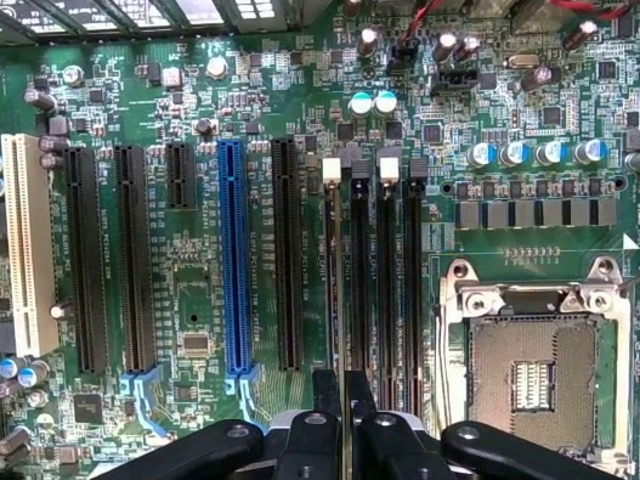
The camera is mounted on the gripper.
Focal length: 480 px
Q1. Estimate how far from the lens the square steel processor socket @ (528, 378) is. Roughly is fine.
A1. Somewhere near 0.19 m.

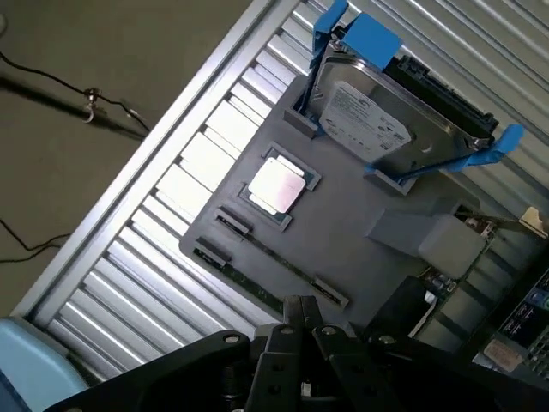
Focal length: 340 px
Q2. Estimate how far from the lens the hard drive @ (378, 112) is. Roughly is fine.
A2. Somewhere near 0.21 m.

